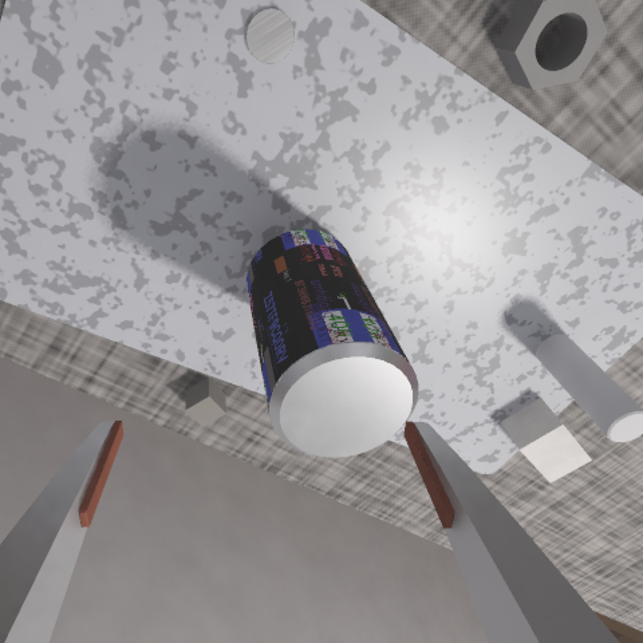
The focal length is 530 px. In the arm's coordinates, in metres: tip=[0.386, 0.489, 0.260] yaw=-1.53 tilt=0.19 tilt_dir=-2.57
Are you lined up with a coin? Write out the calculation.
Coin: at (269, 35)
Spot straight below the gripper: (224, 179)
Offset right in the picture ≈ 0.024 m
Offset up in the picture ≈ 0.069 m
Picture right, in the arm's axes = (cos(yaw), sin(yaw)) = (cos(-1.53), sin(-1.53)) = (0.041, -0.999)
Picture up, in the arm's axes = (-sin(yaw), cos(yaw)) = (0.999, 0.041)
Move = offset right × picture right + offset up × picture up = 0.024 × (0.041, -0.999) + 0.069 × (0.999, 0.041) = (0.070, -0.021) m
Goal = tip + move = (0.386, 0.489) + (0.070, -0.021) = (0.456, 0.468) m
Distance to move = √(0.070² + (-0.021)²) = 0.073 m
Lined up (within 0.02 m)? 0.073 ≥ 0.02, so no
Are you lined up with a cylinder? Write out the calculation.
Cylinder: at (592, 389)
Spot straight below the gripper: (224, 179)
Offset right in the picture ≈ 0.223 m
Offset up in the picture ≈ -0.123 m
Picture right, in the arm's axes = (cos(yaw), sin(yaw)) = (cos(-1.53), sin(-1.53)) = (0.041, -0.999)
Picture up, in the arm's axes = (-sin(yaw), cos(yaw)) = (0.999, 0.041)
Move = offset right × picture right + offset up × picture up = 0.223 × (0.041, -0.999) + (-0.123) × (0.999, 0.041) = (-0.114, -0.228) m
Goal = tip + move = (0.386, 0.489) + (-0.114, -0.228) = (0.272, 0.261) m
Distance to move = √((-0.114)² + (-0.228)²) = 0.255 m
Lined up (within 0.02 m)? 0.255 ≥ 0.02, so no
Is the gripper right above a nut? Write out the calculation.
Nut: at (568, 50)
Spot straight below the gripper: (224, 179)
Offset right in the picture ≈ 0.173 m
Offset up in the picture ≈ 0.062 m
Picture right, in the arm's axes = (cos(yaw), sin(yaw)) = (cos(-1.53), sin(-1.53)) = (0.041, -0.999)
Picture up, in the arm's axes = (-sin(yaw), cos(yaw)) = (0.999, 0.041)
Move = offset right × picture right + offset up × picture up = 0.173 × (0.041, -0.999) + 0.062 × (0.999, 0.041) = (0.069, -0.170) m
Goal = tip + move = (0.386, 0.489) + (0.069, -0.170) = (0.455, 0.319) m
Distance to move = √(0.069² + (-0.170)²) = 0.183 m
Lined up (within 0.02 m)? 0.183 ≥ 0.02, so no
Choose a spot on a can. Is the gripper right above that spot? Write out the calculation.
Can: at (326, 348)
Spot straight below the gripper: (224, 179)
Offset right in the picture ≈ 0.034 m
Offset up in the picture ≈ -0.031 m
Picture right, in the arm's axes = (cos(yaw), sin(yaw)) = (cos(-1.53), sin(-1.53)) = (0.041, -0.999)
Picture up, in the arm's axes = (-sin(yaw), cos(yaw)) = (0.999, 0.041)
Move = offset right × picture right + offset up × picture up = 0.034 × (0.041, -0.999) + (-0.031) × (0.999, 0.041) = (-0.030, -0.035) m
Goal = tip + move = (0.386, 0.489) + (-0.030, -0.035) = (0.356, 0.454) m
Distance to move = √((-0.030)² + (-0.035)²) = 0.046 m
Lined up (within 0.02 m)? 0.046 ≥ 0.02, so no
